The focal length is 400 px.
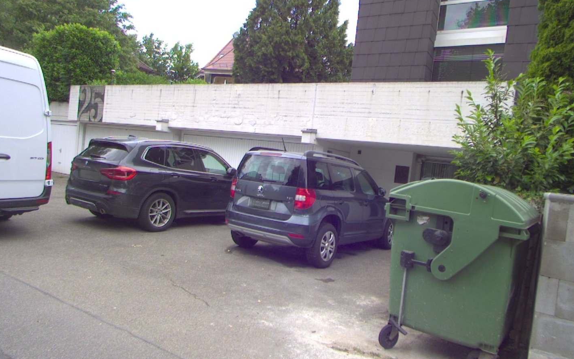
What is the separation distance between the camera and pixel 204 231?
8.01 metres

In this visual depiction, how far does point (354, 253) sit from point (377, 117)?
10.8ft

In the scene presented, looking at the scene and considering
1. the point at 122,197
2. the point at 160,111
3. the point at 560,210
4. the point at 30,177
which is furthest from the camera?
the point at 160,111

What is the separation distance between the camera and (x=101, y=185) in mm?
6798

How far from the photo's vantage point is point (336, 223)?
6.30 m

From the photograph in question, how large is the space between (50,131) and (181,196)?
2420mm

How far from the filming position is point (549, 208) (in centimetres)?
311

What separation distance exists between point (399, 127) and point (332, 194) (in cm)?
350

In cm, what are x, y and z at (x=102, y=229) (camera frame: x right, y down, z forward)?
(-323, 86, 706)

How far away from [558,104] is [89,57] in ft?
53.0

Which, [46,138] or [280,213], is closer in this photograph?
[280,213]

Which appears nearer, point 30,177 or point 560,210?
point 560,210

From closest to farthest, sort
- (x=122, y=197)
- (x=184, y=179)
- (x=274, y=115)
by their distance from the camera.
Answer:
(x=122, y=197), (x=184, y=179), (x=274, y=115)

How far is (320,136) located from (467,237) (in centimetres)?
711

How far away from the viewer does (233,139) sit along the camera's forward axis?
475 inches

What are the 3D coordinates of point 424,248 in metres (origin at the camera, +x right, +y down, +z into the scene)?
(1.10, 0.53, 3.17)

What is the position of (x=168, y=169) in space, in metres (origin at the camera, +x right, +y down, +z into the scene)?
(-2.20, -0.19, 7.48)

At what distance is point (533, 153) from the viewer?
155 inches

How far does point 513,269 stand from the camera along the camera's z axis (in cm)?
281

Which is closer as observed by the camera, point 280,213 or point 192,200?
point 280,213

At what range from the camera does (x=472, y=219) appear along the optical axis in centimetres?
288

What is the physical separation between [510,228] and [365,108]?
675cm

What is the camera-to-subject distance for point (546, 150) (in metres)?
4.17
